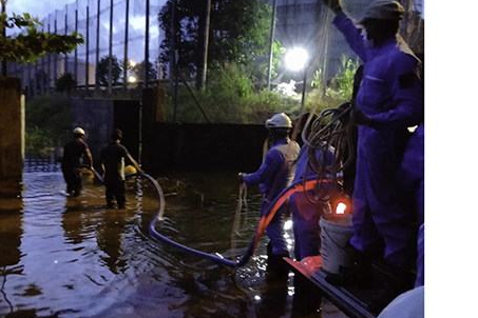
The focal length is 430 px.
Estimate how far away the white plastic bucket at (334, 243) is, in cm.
255.1
